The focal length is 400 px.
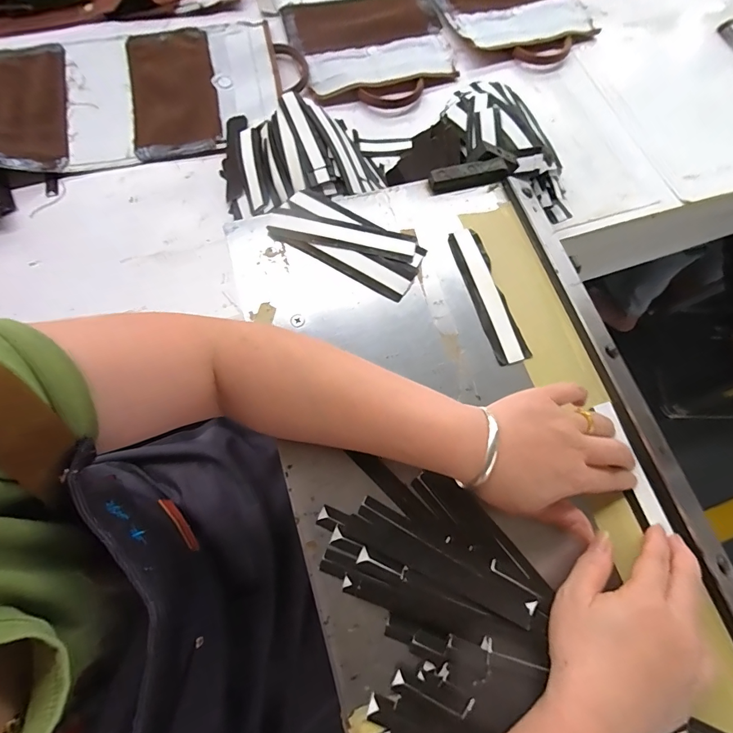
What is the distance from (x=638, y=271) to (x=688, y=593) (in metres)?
1.160

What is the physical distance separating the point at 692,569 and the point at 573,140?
0.580 m

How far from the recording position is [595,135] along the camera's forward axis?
603 mm

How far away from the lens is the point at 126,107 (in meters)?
0.566

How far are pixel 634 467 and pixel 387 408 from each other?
224 mm

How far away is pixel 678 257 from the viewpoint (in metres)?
1.054

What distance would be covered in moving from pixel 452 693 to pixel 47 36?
92.1 cm

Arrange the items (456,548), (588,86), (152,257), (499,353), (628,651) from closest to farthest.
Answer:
(628,651) → (456,548) → (499,353) → (152,257) → (588,86)

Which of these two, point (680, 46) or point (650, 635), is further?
point (680, 46)

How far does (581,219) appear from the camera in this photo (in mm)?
547

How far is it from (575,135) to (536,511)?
583mm

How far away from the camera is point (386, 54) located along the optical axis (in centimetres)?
61.9

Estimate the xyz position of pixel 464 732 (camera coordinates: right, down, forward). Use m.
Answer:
(0.064, 0.240, 0.260)

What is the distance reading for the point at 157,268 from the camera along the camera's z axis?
498 mm

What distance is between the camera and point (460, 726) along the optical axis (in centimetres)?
26.2

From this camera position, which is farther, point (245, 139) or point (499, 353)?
point (245, 139)

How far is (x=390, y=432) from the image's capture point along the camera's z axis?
10.59 inches

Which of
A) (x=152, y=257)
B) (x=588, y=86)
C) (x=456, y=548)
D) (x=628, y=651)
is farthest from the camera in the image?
(x=588, y=86)

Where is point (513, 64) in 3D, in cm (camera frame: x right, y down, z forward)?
(23.4, -47.8, 63.5)

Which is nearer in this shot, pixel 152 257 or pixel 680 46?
pixel 152 257

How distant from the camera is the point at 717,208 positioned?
600mm

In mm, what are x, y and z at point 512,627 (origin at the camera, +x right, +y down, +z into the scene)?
(100, 180, 274)

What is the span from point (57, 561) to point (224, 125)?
22.24 inches
